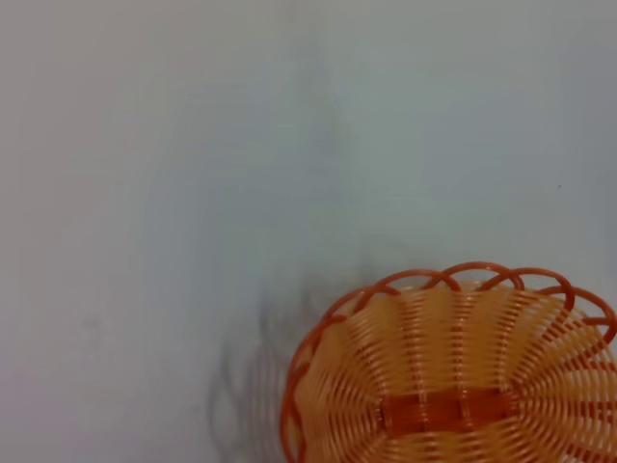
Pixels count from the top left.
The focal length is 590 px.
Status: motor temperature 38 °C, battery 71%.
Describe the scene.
An empty woven basket with a looped reddish-brown rim sits on a plain, pale surface. It is partly cut off by the edge of the photo and casts a soft shadow to its left. The rest of the surface is mostly bare.
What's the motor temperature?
The motor temperature is 38 °C.
distance from camera to the basket near 453,367? Reply in plain English.
I'd estimate 264 mm.
Estimate how far from the lens pixel 148,400 is. Reply in plain English.
265 mm.
What's the spatial distance between pixel 217,232 and the basket near 453,367? Reply in plain English.
About 126 mm apart.
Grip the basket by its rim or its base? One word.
Rim
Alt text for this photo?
Woven basket on a pale surface
